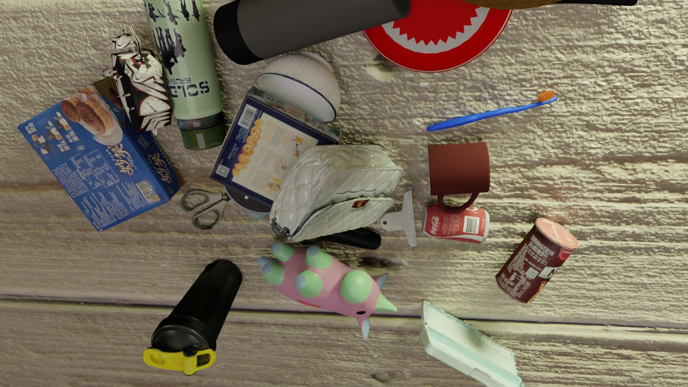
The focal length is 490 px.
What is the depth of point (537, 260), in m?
0.735
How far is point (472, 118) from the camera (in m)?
0.696
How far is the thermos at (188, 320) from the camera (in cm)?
80.8
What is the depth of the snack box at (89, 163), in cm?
78.7
